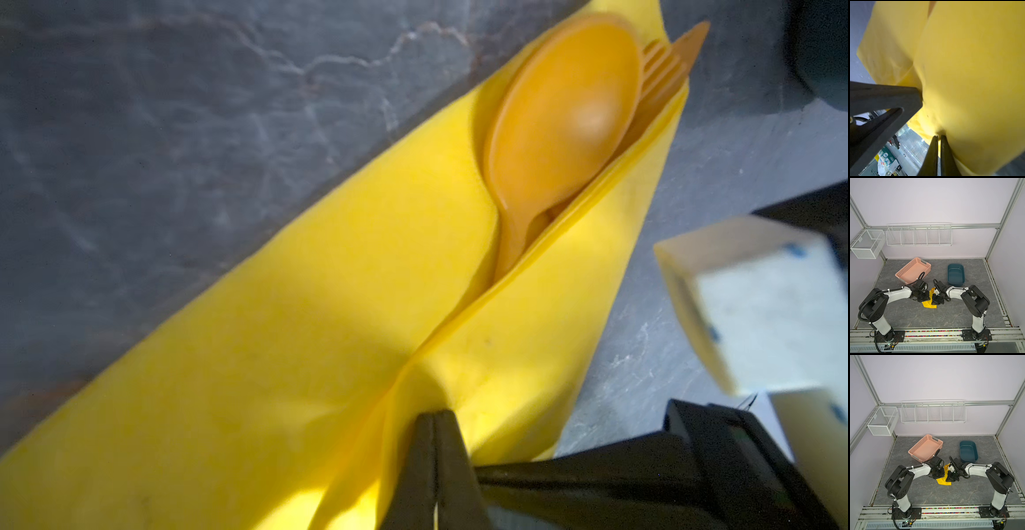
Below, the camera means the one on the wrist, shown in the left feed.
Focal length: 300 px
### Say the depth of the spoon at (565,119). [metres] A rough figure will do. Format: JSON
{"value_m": 0.08}

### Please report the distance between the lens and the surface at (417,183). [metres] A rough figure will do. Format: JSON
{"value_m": 0.07}

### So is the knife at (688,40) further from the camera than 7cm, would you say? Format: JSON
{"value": true}

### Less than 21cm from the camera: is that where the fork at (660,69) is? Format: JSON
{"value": true}

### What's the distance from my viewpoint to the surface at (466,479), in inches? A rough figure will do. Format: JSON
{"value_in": 3}

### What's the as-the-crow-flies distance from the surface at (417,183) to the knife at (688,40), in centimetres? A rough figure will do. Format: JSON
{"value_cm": 11}

